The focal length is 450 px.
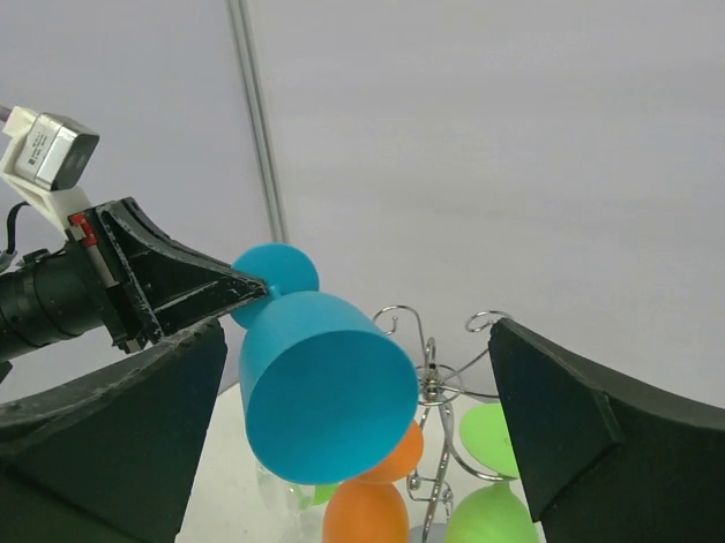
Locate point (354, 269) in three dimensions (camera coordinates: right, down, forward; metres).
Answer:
(-0.016, -0.005, 0.960)

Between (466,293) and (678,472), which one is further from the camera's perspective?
(466,293)

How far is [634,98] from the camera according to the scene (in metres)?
0.535

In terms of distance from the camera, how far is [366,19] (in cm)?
71.1

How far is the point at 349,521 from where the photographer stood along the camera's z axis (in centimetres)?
36.3

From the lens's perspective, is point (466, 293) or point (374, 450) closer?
point (374, 450)

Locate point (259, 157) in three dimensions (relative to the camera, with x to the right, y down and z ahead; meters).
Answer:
(-0.223, -0.247, 0.971)

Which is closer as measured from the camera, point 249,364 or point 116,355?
point 249,364

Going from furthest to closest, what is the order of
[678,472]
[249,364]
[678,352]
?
1. [678,352]
2. [249,364]
3. [678,472]

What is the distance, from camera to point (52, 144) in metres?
0.265

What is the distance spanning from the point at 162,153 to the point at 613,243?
754 millimetres

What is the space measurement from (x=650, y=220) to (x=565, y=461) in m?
0.589

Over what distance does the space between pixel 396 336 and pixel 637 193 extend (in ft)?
1.760

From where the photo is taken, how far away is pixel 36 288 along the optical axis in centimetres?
28.2

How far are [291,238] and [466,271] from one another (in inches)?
17.65

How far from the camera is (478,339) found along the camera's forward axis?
82.5cm

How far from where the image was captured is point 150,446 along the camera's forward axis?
96mm

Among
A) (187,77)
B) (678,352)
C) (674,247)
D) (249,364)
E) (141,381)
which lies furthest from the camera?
(187,77)

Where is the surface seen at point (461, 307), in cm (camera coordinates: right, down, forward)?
(18.0, 6.5, 82.0)

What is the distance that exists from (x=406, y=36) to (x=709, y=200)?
46.5 centimetres

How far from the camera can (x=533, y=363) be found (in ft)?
0.370

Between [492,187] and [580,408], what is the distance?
64.3cm

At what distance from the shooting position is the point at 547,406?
0.104 m
